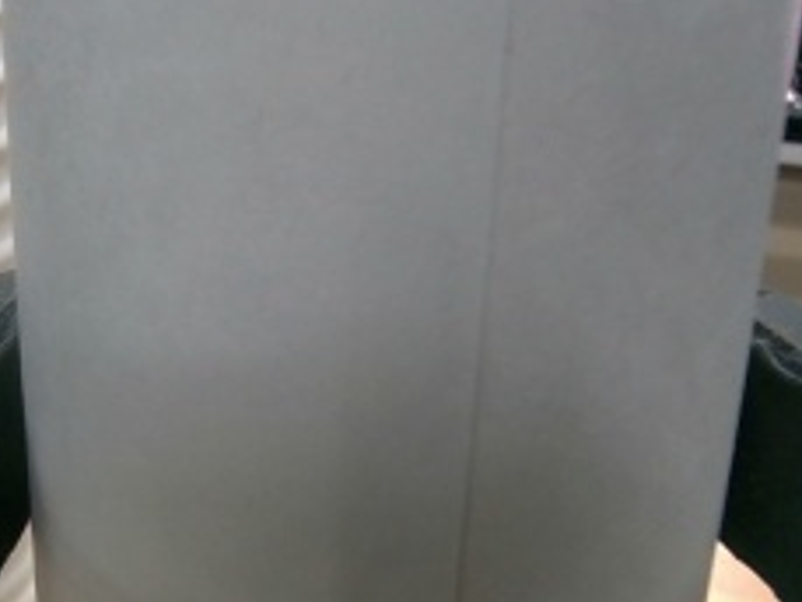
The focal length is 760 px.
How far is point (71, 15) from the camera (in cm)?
5.3
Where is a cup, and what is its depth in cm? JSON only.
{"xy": [411, 250], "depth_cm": 5.0}
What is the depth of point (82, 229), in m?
0.057
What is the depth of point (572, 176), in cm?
5.0
